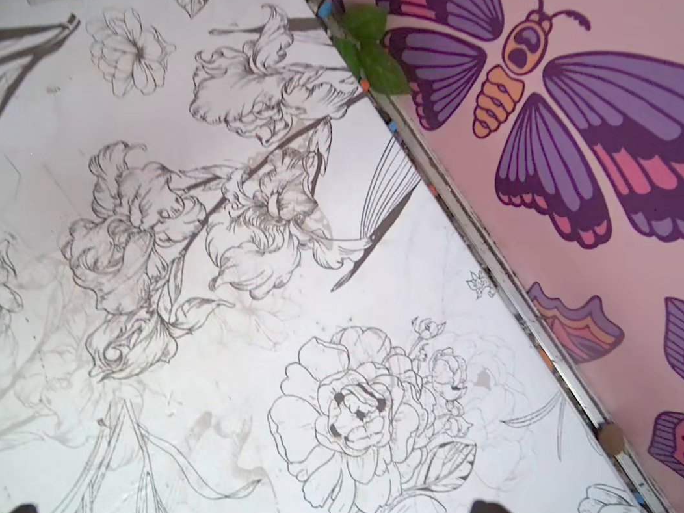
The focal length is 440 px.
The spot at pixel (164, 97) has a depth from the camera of 29cm.
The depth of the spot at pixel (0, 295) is 22cm.
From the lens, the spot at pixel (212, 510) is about 24cm away.
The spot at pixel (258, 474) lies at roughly 25cm from the camera.
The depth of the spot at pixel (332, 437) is 27cm.
